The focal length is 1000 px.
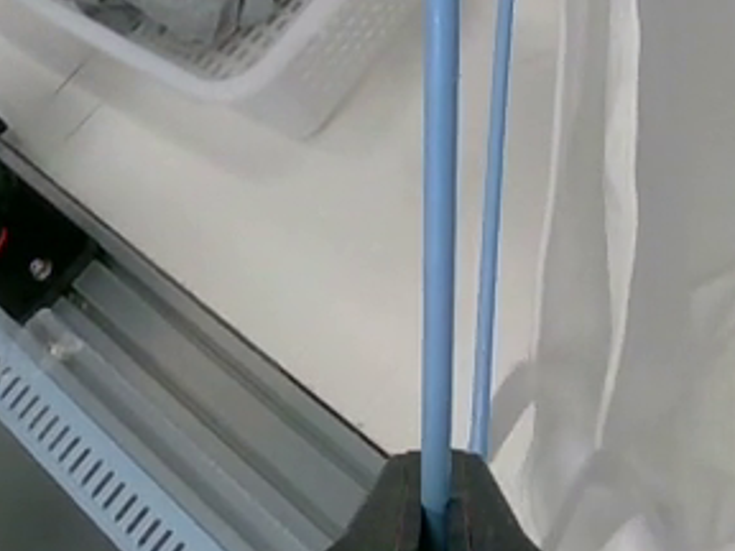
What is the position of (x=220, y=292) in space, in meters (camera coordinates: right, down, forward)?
(-0.086, 0.011, 0.597)

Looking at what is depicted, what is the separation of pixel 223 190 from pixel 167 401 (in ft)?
0.459

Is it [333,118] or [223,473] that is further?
[333,118]

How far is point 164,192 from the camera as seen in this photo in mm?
647

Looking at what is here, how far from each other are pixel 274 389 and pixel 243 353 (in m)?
0.031

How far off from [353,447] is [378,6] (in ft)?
0.820

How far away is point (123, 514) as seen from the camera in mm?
548

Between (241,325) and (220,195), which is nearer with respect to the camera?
(241,325)

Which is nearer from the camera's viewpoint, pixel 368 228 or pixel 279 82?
pixel 279 82

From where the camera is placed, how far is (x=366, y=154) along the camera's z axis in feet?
1.983

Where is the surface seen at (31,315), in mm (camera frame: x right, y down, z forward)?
(-206, 25, 631)

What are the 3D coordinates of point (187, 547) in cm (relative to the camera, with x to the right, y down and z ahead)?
(-9.5, 14.4, 52.5)

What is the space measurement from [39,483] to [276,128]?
0.812 feet

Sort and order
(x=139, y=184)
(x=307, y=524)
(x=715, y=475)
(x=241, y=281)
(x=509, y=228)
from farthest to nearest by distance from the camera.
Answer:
(x=139, y=184) > (x=241, y=281) > (x=509, y=228) > (x=307, y=524) > (x=715, y=475)

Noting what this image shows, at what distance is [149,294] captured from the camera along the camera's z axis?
61.2 cm

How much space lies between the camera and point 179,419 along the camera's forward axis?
563mm

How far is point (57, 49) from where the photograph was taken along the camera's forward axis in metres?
0.744

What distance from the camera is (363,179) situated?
59.7cm

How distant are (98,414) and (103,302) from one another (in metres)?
0.074

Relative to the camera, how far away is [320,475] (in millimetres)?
518

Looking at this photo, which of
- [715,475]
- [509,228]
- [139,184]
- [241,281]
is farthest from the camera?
[139,184]

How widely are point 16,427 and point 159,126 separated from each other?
0.702 ft

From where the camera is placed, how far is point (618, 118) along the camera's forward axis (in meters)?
0.284
